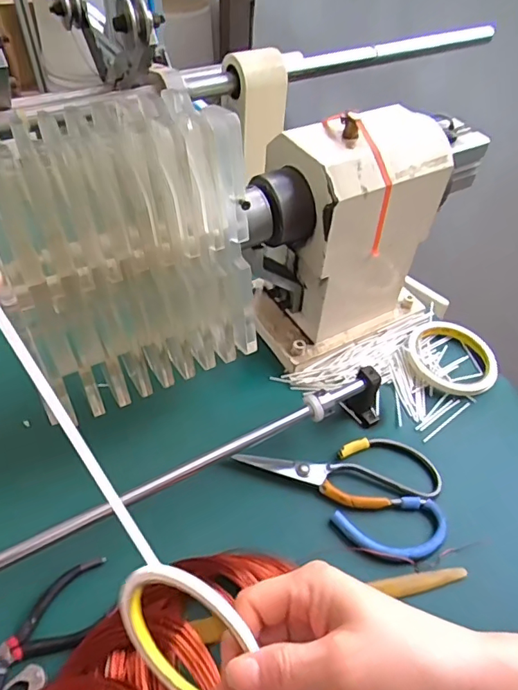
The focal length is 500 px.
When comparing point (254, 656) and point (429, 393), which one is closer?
point (254, 656)

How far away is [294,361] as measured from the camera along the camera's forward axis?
0.51m

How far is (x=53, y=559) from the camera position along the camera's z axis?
0.37 meters

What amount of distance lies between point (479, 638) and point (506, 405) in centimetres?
32.1

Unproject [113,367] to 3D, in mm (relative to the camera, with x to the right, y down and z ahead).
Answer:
(-110, 17, 380)

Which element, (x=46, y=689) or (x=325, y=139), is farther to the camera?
(x=325, y=139)

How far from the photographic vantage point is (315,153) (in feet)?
1.30

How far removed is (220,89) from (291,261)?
0.598 feet

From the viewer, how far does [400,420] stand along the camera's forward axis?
485 mm

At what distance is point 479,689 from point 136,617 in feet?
0.57

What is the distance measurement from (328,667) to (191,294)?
9.91 inches

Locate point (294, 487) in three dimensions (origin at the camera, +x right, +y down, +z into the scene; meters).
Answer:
(0.030, 0.121, 0.427)

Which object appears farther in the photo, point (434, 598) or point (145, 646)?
point (434, 598)

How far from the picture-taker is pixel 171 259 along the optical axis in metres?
0.35

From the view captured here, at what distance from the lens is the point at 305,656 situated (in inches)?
8.66

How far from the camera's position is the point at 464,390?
50.3cm

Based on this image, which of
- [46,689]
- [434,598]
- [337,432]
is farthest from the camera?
[337,432]

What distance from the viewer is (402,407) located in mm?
497

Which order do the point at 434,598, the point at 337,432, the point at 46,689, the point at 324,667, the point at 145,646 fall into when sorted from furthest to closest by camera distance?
the point at 337,432
the point at 434,598
the point at 46,689
the point at 145,646
the point at 324,667

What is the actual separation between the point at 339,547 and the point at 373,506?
0.04 m

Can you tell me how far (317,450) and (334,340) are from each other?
12.4cm

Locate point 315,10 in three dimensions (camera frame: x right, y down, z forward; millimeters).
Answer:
(137, -815, 1231)

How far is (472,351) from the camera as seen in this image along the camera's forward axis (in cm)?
55.3
